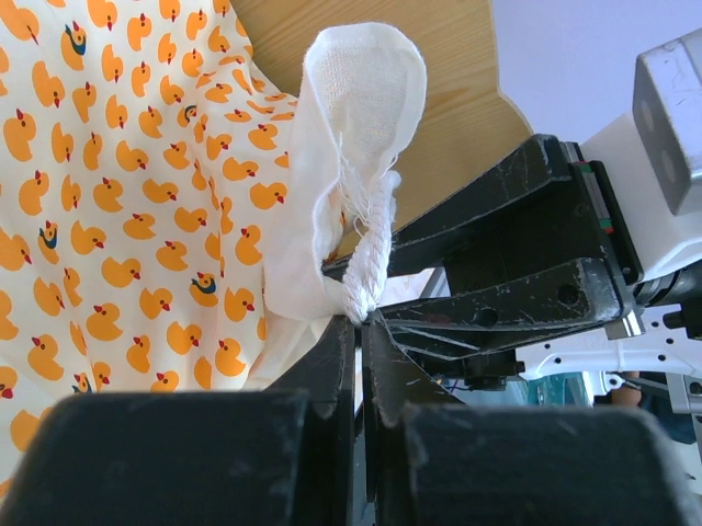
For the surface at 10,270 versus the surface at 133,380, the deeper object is the surface at 133,380.
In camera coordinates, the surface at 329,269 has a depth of 0.16m.
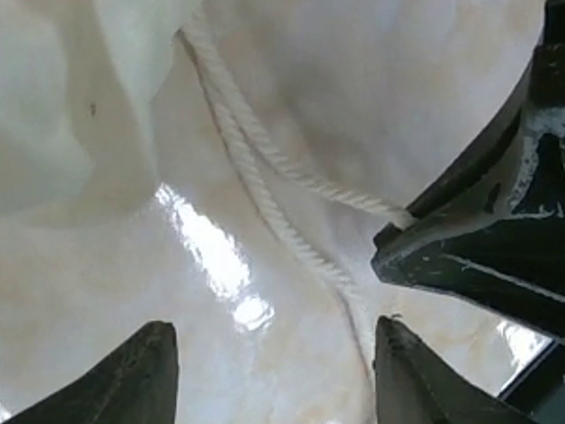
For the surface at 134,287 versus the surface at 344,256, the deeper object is the surface at 344,256.
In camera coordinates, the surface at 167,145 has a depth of 0.23m.
